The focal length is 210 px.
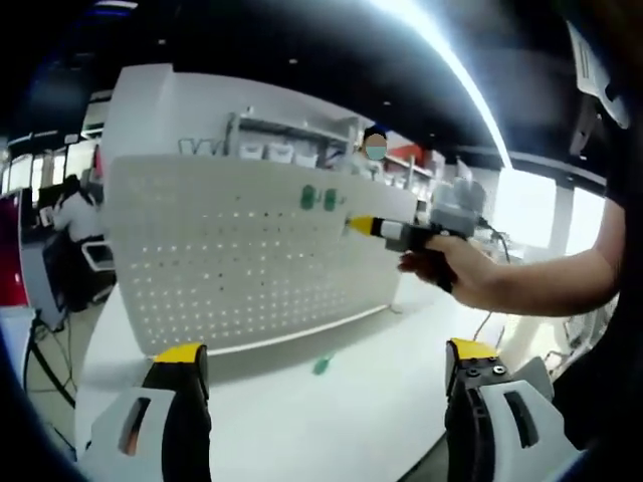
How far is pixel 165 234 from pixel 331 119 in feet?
11.100

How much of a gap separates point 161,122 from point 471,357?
301.5 centimetres

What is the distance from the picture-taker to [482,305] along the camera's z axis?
0.629 ft

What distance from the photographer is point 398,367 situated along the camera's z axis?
396 millimetres

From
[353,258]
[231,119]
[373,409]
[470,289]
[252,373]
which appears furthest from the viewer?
[231,119]

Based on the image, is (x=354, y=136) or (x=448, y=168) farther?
(x=448, y=168)

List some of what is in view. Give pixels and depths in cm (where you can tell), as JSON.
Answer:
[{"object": "long strip light", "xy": [458, 70]}, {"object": "small green hook", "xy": [322, 366], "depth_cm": 38.6}, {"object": "upright white pegboard", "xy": [201, 261], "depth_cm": 30.4}, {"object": "seated person", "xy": [72, 216]}]

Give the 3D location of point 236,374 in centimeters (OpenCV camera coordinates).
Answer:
(-16.5, 24.1, 32.5)

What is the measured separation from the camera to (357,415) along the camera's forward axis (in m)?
0.274

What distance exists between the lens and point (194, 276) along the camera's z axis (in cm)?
30.3

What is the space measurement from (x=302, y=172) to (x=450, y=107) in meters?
3.548

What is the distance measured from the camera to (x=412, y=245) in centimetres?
25.6

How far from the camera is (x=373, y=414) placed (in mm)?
275

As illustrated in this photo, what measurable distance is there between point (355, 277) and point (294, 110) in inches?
116.47

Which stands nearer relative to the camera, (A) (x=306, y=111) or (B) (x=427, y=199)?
(A) (x=306, y=111)

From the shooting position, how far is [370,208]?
0.485m

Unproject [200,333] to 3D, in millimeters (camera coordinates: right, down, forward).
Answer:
(-235, 167, 332)

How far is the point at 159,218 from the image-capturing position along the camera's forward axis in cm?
24.7
